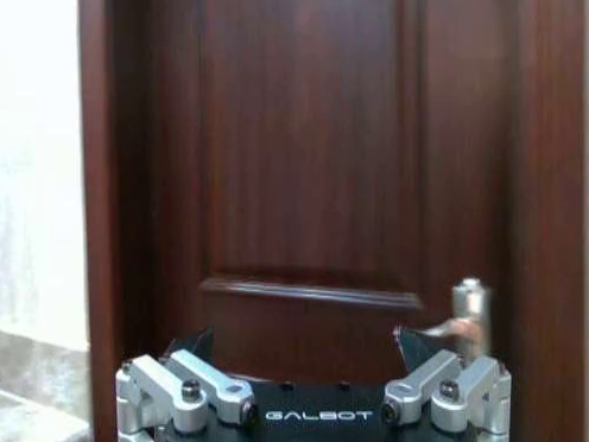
If I'm looking through this camera, how far away is the point at (x=289, y=305)?
A. 71.7 cm
B. 131.5 cm
-> A
The point at (x=289, y=305) and the point at (x=56, y=427): distance?
A. 51.7 cm
B. 86.0 cm
-> A
What's the range from the camera to the point at (x=56, y=427)?
A. 77.4 cm
B. 158.8 cm
-> A
Please tell me the depth of the point at (x=464, y=248) as seen from the camera.
A. 32.1 cm
B. 198.6 cm
C. 108.2 cm
D. 58.9 cm
-> D
I need to know which is nearer the camera, the point at (x=221, y=130) or the point at (x=387, y=244).
A. the point at (x=387, y=244)
B. the point at (x=221, y=130)
-> A
What's the depth of the point at (x=431, y=165) in this frame?
A. 42.5 cm
B. 60.4 cm
C. 85.9 cm
D. 29.9 cm
-> B
Tell me how far it is between the point at (x=387, y=244) and the point at (x=464, y=248).
A. 23.8 cm
B. 48.6 cm
C. 11.7 cm
-> C
From where this photo was taken, how far away is the point at (x=380, y=26)?
A. 62.9 cm
B. 29.8 cm
-> A
